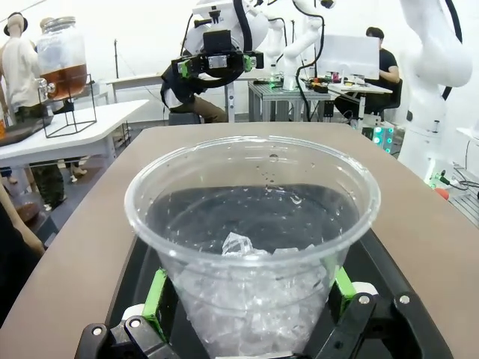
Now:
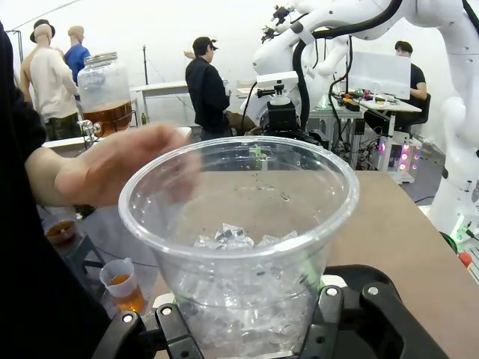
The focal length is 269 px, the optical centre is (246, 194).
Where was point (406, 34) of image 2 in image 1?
[377, 22]
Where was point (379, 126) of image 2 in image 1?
[349, 109]
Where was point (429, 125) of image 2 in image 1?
[402, 109]
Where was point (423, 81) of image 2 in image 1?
[395, 65]
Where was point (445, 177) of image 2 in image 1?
[410, 120]
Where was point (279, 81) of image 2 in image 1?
[214, 8]
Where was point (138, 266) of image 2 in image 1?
hidden
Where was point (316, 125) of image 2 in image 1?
[284, 107]
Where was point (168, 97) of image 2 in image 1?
[137, 89]
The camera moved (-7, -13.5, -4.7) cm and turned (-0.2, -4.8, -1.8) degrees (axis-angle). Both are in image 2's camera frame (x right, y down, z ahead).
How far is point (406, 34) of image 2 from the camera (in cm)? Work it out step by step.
In image 1: (377, 22)
Lens distortion: too large to triangulate
Estimated depth ≈ 291.5 cm
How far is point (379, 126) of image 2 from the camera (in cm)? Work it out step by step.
In image 1: (349, 109)
Lens distortion: too large to triangulate
Estimated depth ≈ 255.1 cm
